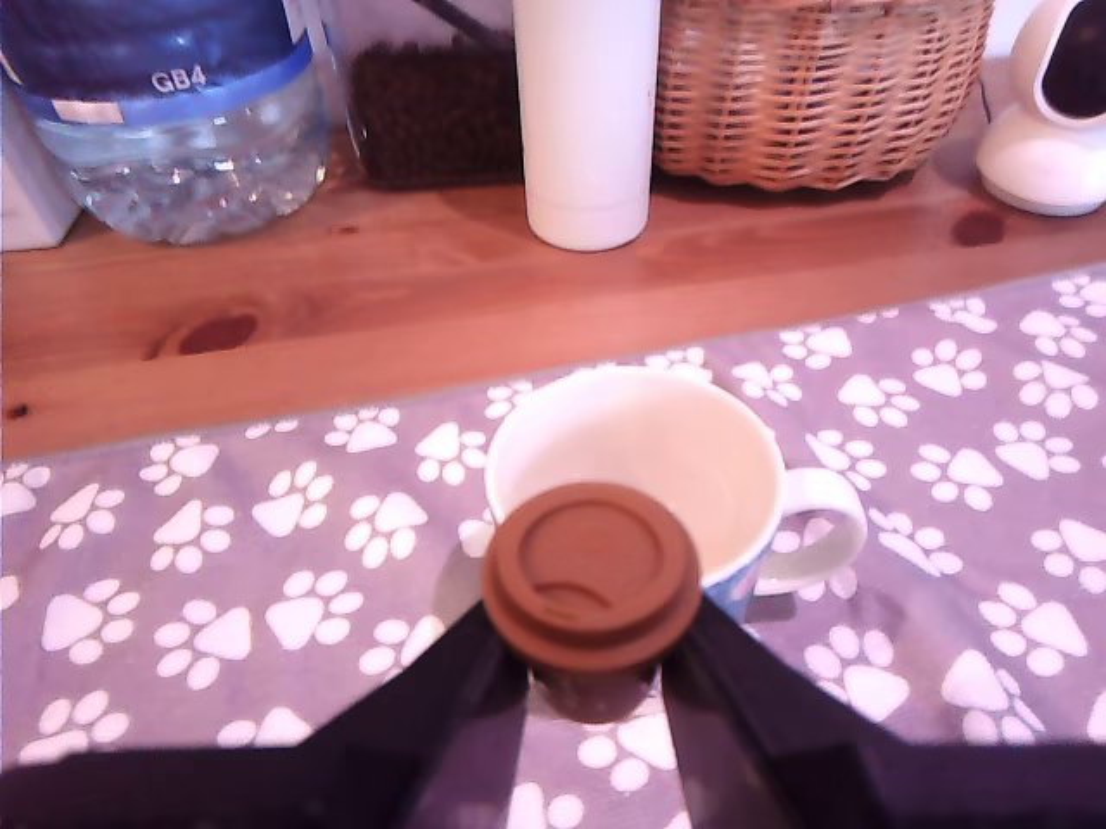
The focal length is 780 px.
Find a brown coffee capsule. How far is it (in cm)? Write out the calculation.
Position in the image: (593, 594)
Edge pixels: (517, 651), (683, 529)
Size in the image = √((683 - 517)² + (651 - 529)²) = 206 px
True size ≈ 2.8 cm
Distance = focal length × true size / size in the image = 780 × 2.8 / 206 = 10.6 cm
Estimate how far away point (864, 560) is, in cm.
27.3
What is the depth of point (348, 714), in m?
0.087
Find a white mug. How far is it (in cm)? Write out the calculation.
Position in the image: (669, 436)
Edge pixels: (510, 414), (855, 555)
Size in the image = √((855 - 510)² + (555 - 414)²) = 373 px
True size ≈ 11.1 cm
Distance = focal length × true size / size in the image = 780 × 11.1 / 373 = 23.2 cm
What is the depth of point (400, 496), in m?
0.309
